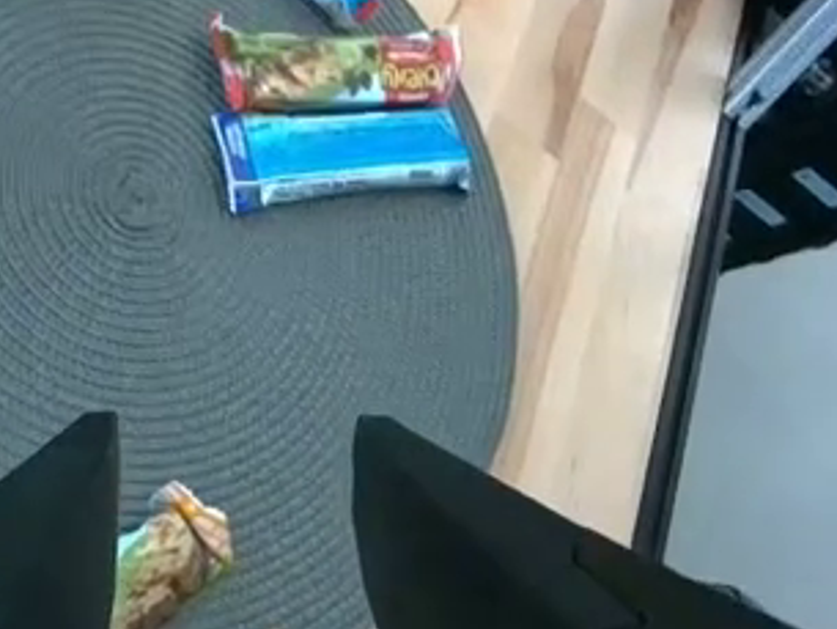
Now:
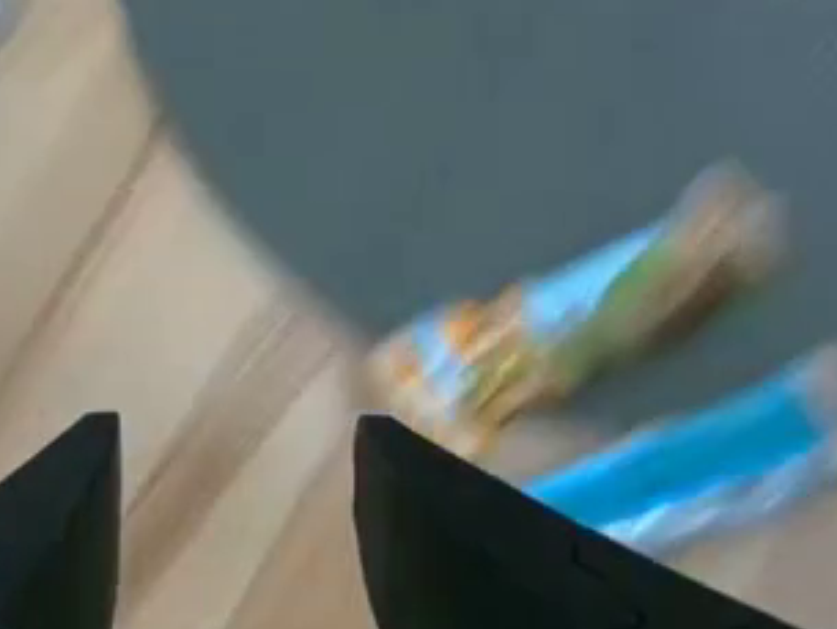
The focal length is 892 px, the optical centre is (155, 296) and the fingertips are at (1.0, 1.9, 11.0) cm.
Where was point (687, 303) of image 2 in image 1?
[156, 607]
